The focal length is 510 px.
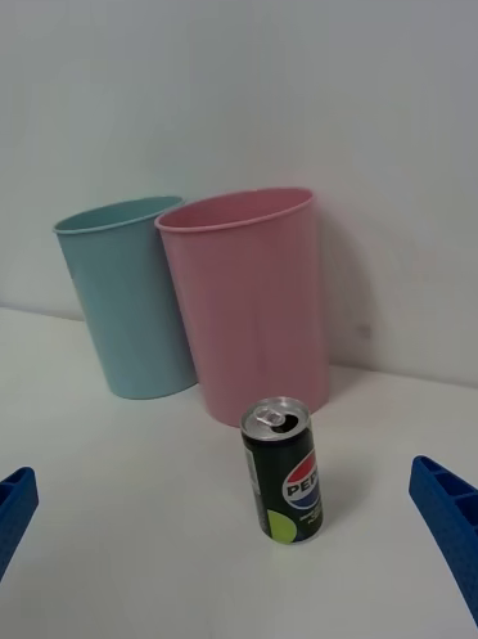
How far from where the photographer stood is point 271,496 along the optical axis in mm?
371

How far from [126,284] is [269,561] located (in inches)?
12.98

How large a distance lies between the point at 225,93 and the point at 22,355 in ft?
1.745

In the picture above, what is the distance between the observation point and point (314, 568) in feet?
1.197

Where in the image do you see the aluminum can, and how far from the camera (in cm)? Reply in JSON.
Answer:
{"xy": [284, 471], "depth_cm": 35.9}

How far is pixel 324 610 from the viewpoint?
0.334 m

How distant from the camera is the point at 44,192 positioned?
0.834 m

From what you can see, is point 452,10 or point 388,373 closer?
point 452,10

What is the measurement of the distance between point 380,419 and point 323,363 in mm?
83

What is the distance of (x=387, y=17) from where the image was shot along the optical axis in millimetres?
453

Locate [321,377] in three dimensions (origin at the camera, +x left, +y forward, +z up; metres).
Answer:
(-0.090, 0.552, -0.063)

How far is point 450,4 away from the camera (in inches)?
16.74

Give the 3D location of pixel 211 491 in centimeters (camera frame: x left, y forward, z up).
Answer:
(2.5, 45.9, -15.8)

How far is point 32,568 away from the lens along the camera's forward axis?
0.405 m

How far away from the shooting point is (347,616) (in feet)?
1.075

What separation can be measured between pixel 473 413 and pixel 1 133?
2.686ft
